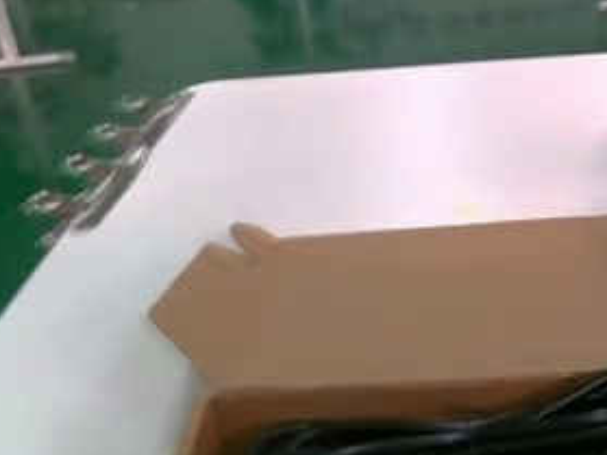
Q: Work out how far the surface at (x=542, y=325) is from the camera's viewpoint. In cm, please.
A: 42.2 centimetres
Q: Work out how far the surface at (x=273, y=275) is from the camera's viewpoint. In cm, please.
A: 52.4 centimetres
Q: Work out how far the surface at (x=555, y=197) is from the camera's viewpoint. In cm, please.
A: 60.0 centimetres
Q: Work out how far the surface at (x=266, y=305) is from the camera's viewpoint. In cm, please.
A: 48.4 centimetres
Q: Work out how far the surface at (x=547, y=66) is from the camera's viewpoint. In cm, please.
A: 84.9 centimetres
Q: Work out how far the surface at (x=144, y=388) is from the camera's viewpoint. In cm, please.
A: 47.5 centimetres
